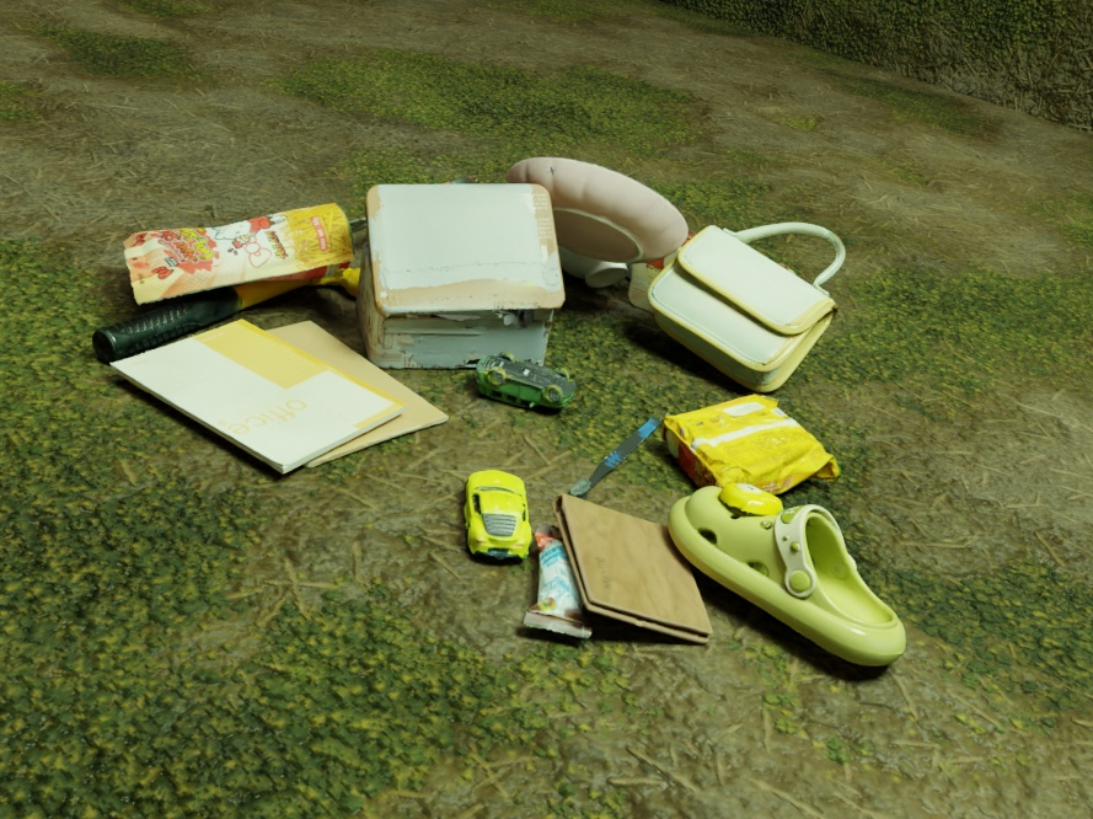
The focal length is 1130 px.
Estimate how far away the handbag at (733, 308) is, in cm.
113.5
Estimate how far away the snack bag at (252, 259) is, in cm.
108.2
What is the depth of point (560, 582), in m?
0.770
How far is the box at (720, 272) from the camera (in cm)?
123.9
